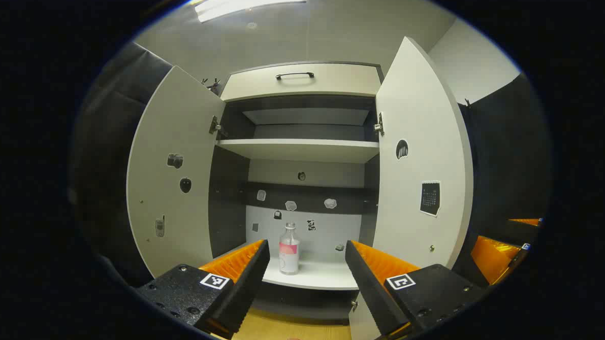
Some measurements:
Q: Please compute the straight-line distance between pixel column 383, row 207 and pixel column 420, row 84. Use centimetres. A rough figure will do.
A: 26 centimetres
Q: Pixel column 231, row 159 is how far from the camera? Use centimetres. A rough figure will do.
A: 54 centimetres
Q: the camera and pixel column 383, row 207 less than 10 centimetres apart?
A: no
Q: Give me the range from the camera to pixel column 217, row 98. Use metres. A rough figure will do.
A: 0.40 metres
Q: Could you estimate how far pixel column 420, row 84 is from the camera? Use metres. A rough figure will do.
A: 0.14 metres
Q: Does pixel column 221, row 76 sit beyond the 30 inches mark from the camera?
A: yes
